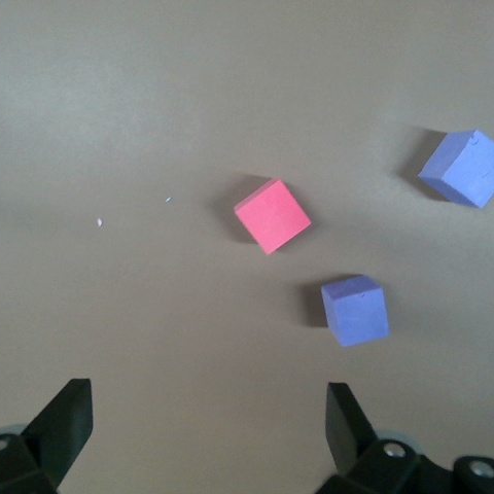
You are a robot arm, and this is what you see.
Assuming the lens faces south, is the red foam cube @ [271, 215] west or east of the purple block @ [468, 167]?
East.
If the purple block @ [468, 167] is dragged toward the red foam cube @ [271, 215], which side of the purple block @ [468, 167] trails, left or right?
Right.
